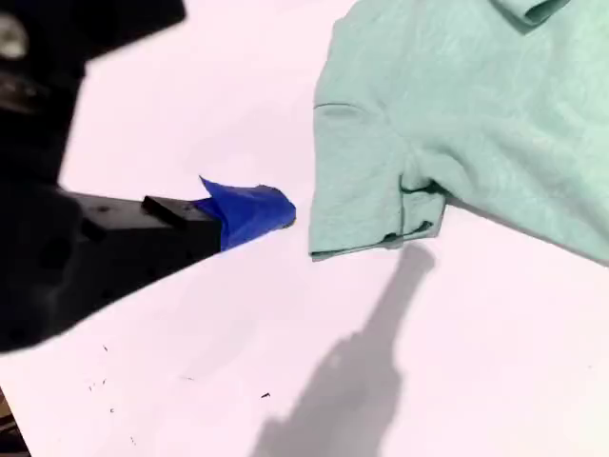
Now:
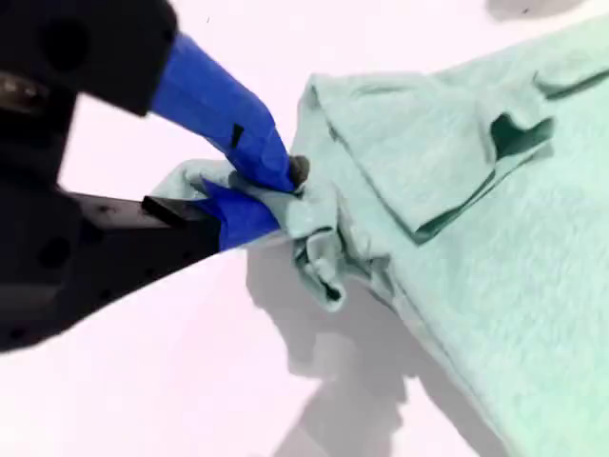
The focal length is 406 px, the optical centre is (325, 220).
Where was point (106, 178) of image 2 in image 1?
[126, 110]
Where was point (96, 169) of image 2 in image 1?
[115, 103]
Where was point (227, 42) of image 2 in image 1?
out of view
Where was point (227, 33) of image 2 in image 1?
out of view
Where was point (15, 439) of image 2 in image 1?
[64, 345]
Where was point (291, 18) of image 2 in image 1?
out of view
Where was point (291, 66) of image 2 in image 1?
out of view
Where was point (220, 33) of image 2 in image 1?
out of view
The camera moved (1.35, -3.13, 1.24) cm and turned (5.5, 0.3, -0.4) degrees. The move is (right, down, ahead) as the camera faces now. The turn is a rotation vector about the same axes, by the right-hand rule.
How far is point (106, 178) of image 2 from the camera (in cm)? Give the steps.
In image 1: (126, 110)
Lens distortion: too large to triangulate
Depth ≈ 35.3 cm
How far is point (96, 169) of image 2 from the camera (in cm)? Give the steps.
In image 1: (115, 103)
Lens distortion: too large to triangulate
Depth ≈ 37.0 cm
